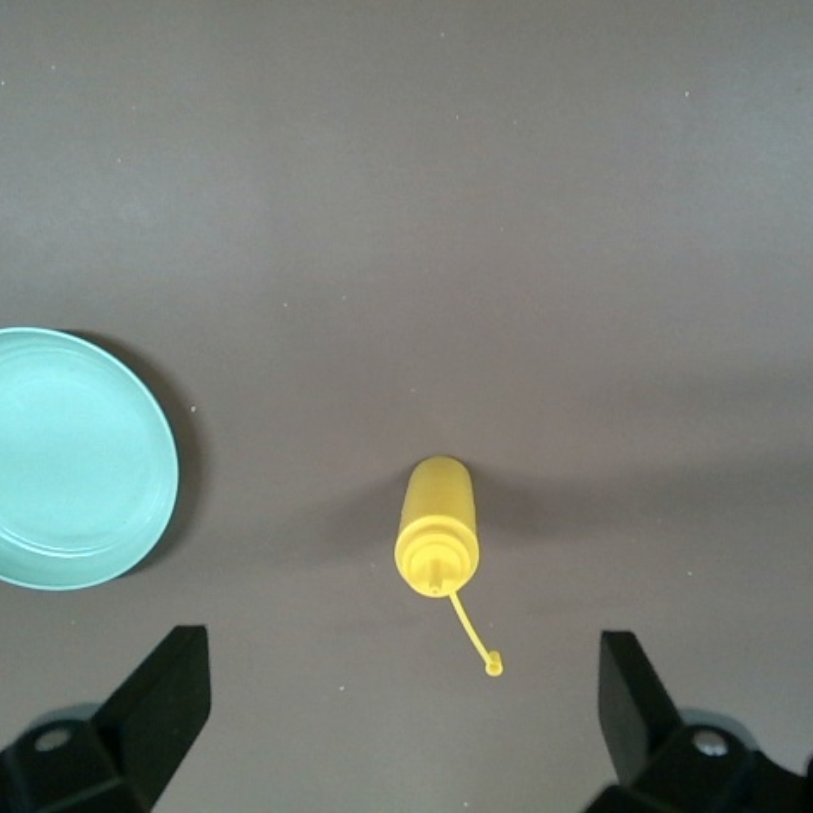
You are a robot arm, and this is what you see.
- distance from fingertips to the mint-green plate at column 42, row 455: 0.450 metres
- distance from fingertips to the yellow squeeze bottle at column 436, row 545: 0.198 metres
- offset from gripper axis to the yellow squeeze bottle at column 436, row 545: 0.003 metres to the right and 0.040 metres down
